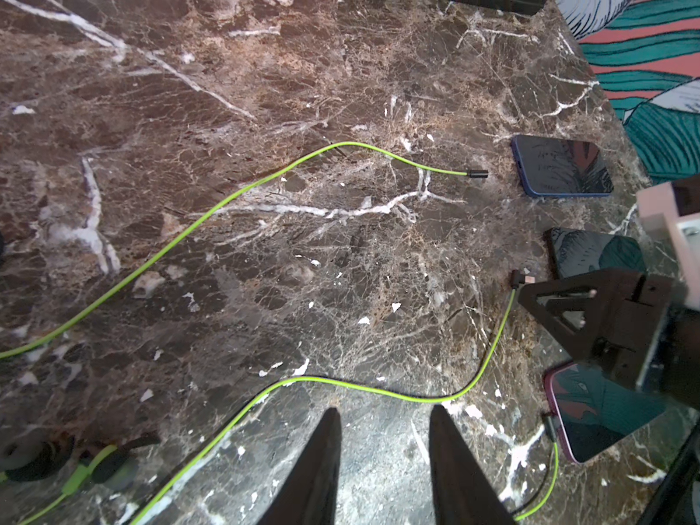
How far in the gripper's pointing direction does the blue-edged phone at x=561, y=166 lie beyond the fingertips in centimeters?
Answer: 29.7 cm
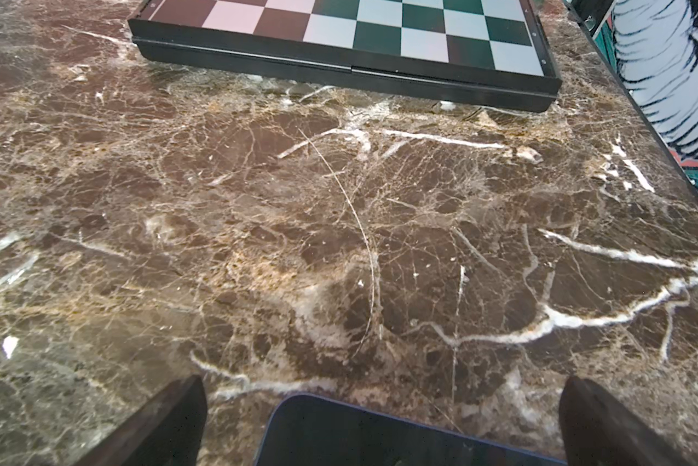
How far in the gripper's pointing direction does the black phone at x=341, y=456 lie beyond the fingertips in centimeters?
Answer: 1.6 cm
